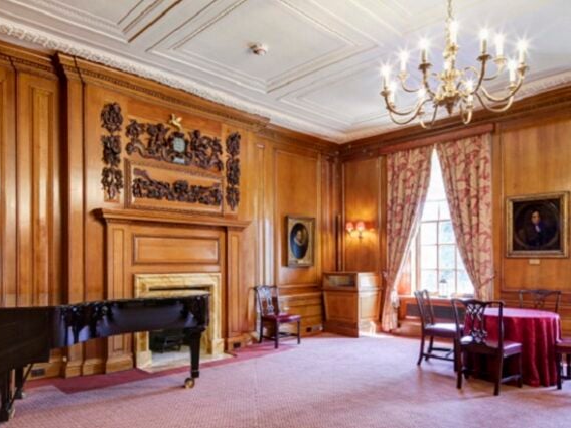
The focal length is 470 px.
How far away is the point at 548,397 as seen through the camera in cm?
448

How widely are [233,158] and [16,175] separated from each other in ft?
9.44

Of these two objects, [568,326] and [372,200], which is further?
[372,200]

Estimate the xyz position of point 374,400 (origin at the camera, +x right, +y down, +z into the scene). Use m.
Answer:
(0.79, 1.67, 4.29)

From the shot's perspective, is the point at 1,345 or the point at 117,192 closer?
the point at 1,345

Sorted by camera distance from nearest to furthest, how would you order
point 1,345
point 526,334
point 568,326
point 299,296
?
point 1,345 → point 526,334 → point 568,326 → point 299,296

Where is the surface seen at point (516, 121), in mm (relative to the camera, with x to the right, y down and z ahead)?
(3193, -1289, 6758)

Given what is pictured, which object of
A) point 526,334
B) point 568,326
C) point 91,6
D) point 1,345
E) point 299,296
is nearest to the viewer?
point 1,345

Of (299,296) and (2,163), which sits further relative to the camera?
(299,296)

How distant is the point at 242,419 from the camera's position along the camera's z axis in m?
3.73

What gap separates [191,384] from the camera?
15.1 ft

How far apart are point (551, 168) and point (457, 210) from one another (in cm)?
134

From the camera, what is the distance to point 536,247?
6.48 m

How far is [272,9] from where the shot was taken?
4.28 m

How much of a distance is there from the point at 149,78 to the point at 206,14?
158 cm

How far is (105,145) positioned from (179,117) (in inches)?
45.1

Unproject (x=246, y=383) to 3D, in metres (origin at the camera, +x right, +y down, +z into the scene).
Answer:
(-0.41, 1.73, 4.80)

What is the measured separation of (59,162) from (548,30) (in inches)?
204

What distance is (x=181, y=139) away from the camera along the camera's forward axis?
603cm

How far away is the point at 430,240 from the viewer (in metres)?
7.87

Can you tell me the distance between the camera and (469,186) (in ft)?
23.4

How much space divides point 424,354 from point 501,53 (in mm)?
3713

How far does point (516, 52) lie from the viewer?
5.23 m
